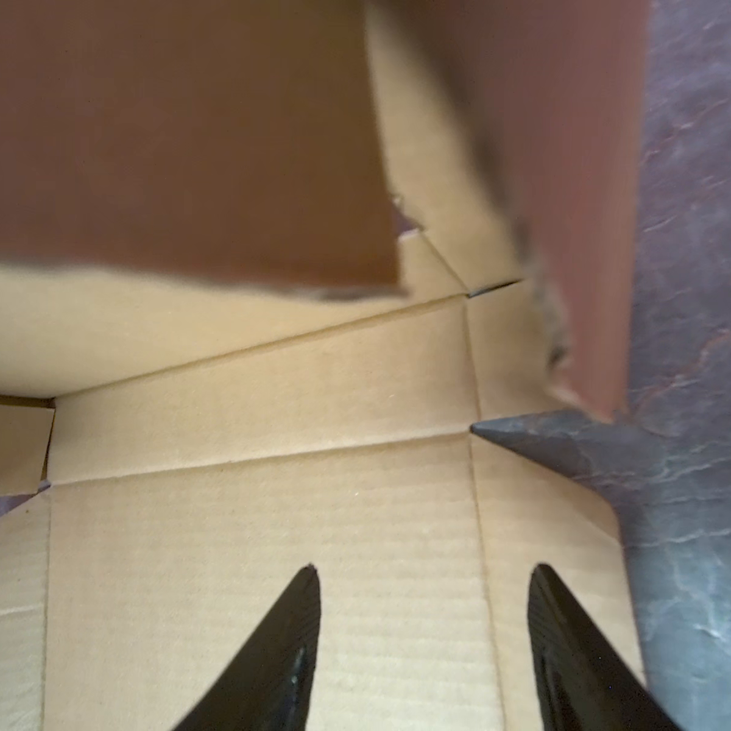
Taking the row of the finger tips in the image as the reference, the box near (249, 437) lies above it.
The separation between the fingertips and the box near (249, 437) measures 13 centimetres.
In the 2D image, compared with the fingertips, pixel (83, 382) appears higher.
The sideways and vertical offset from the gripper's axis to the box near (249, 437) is 8 centimetres to the left and 3 centimetres down.
